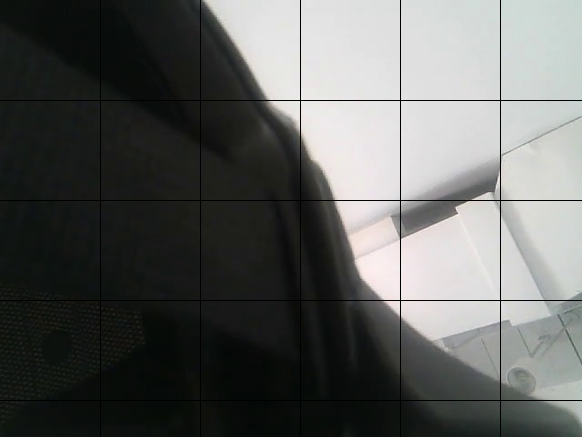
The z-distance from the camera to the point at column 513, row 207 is 5.6 feet.
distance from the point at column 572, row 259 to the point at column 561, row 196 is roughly 0.7 feet
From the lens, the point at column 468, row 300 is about 5.7 feet away.
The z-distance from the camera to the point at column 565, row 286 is 5.2 feet.
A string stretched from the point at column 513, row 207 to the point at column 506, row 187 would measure 0.3 feet.
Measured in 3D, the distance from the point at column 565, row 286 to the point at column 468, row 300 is 1.1 feet.
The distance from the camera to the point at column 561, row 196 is 5.3 feet.
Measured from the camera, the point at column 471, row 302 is 5.7 feet away.
